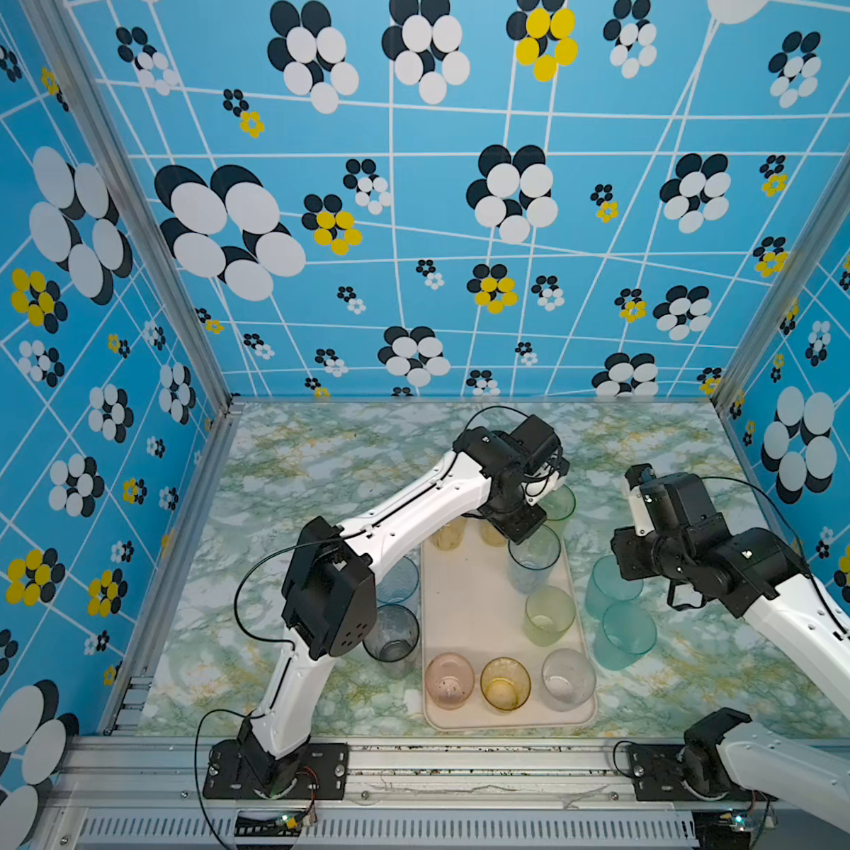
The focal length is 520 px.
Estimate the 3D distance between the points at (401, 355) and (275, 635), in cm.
63.6
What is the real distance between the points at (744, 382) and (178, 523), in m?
1.27
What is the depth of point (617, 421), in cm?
119.2
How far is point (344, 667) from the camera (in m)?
0.85
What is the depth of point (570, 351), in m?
1.17
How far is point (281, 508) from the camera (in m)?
1.05
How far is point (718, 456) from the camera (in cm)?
112.3
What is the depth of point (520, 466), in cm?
62.4
